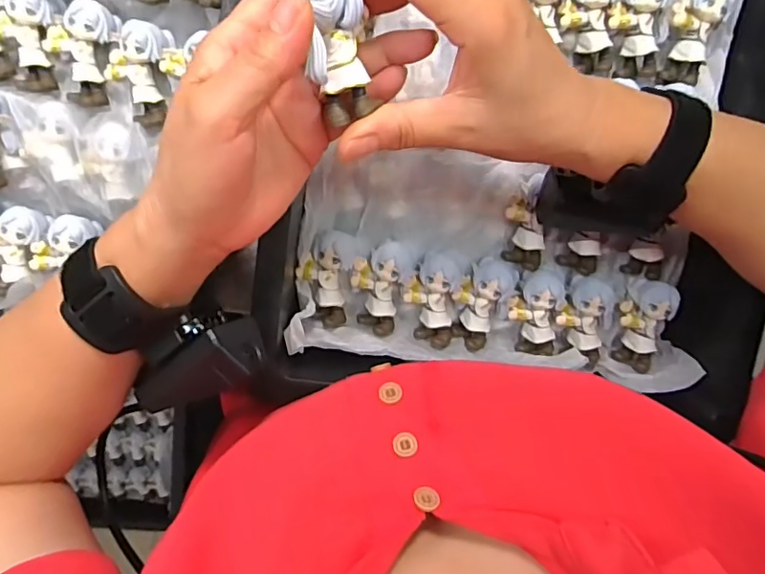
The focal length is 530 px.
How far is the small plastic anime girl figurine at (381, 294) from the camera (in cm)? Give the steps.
Edge pixels: (406, 243), (374, 333)
Actual size ≈ 6.4 cm
Size in pixels = √((406 − 374)² + (333 − 243)²) = 96 px
Distance from the camera = focal length × actual size / size in pixels = 530 × 6.4 / 96 = 35.3 cm
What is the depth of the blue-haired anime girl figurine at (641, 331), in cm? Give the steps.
Edge pixels: (661, 281), (622, 363)
Actual size ≈ 6.4 cm
Size in pixels = √((661 − 622)² + (363 − 281)²) = 91 px
Distance from the camera = focal length × actual size / size in pixels = 530 × 6.4 / 91 = 37.3 cm
